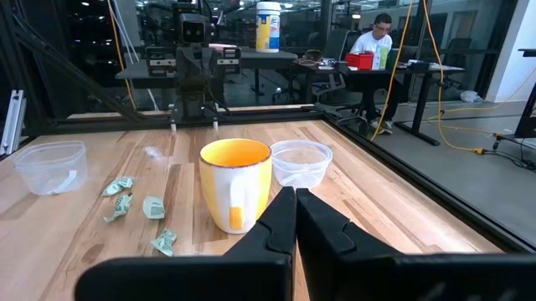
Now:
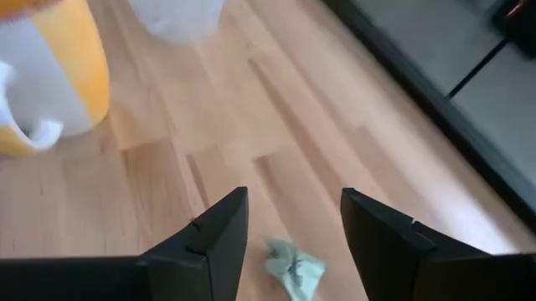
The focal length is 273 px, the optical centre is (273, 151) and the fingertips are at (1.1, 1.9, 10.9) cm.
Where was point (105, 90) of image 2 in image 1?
[265, 203]
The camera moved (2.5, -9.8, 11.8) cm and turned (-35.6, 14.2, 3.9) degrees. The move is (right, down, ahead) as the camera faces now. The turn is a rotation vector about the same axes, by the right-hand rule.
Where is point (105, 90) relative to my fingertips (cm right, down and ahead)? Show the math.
Same point in image 1: (265, 203)
Lens distortion: small
Without the rotation = (265, 203) rotated by (35.6, -14.2, -3.9) degrees = (187, 26)
Parallax in x = 187 - 105 = 82 px
Pixels from centre = 187 - 273 = -86 px
Depth = (focal length * move right - pixels from centre * move ahead) / parallax = (273 * 2.5 - (-86) * 11.8) / 82 = (682.5 - (-1014.8)) / 82 = 1697.3 / 82 = 20.7 cm
Right of the camera ≈ -13.0 cm
Down from the camera ≈ -4.6 cm
Offset = (right, down, depth) - fingertips = (-13.0, -4.6, 20.7) - (1.1, 1.9, 10.9) = (-14.1, -6.5, 9.8) cm
Between the fingers? no
